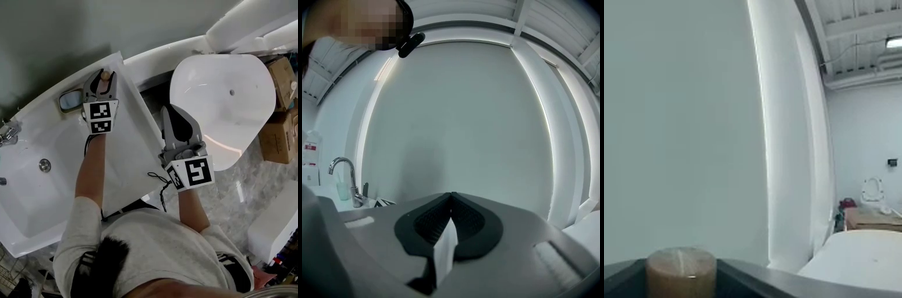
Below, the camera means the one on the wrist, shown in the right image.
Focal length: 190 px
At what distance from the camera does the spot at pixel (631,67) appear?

Around 0.301 meters.

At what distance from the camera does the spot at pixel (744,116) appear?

Around 0.759 meters.

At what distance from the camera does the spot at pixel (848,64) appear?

Around 3.955 meters.

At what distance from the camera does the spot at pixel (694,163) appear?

Around 0.454 meters.

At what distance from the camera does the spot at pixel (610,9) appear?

Around 0.261 meters.

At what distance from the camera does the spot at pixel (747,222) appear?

Around 0.734 meters.

